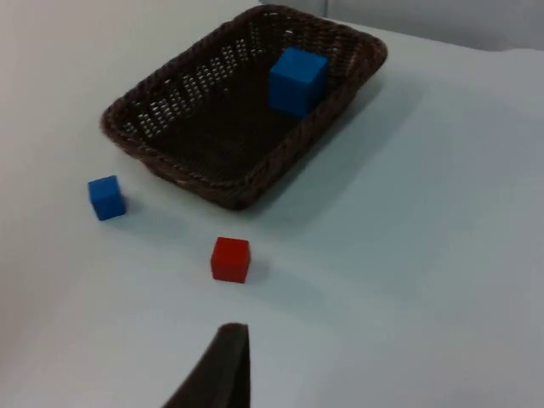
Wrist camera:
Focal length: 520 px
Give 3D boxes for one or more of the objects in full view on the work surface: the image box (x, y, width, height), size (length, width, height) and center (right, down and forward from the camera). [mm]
- red cube: [211, 237, 40, 46], [32, 29, 29], [-35, 53, 463] mm

